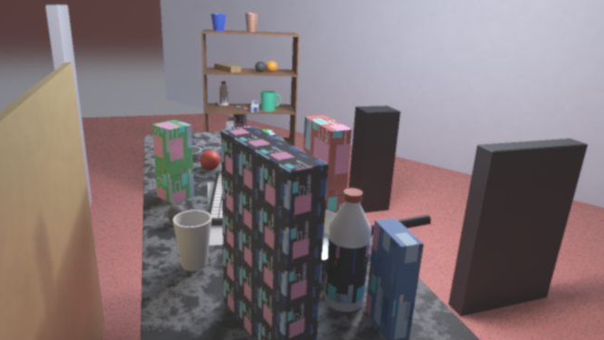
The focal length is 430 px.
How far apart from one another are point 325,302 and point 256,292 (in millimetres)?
176

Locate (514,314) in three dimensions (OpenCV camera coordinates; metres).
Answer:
(0.989, 0.672, 2.034)

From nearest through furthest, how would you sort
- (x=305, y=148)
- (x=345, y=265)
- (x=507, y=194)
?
(x=345, y=265) < (x=305, y=148) < (x=507, y=194)

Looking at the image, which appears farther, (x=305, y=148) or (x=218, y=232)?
(x=305, y=148)

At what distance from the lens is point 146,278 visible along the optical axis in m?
0.803

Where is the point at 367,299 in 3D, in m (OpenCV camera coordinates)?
(0.110, 0.216, 0.734)

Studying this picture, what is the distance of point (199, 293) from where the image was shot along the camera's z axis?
76.8 cm

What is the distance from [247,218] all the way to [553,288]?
7.204ft

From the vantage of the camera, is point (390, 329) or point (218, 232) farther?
point (218, 232)

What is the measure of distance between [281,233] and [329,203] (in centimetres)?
56.0

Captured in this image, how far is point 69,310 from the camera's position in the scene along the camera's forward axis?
1212 mm

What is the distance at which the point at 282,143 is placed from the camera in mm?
594

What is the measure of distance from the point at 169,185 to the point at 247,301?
0.514 metres

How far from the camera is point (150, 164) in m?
1.350

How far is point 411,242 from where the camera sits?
0.625 m

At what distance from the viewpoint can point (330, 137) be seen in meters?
1.022

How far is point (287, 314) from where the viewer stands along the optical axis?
0.568 m
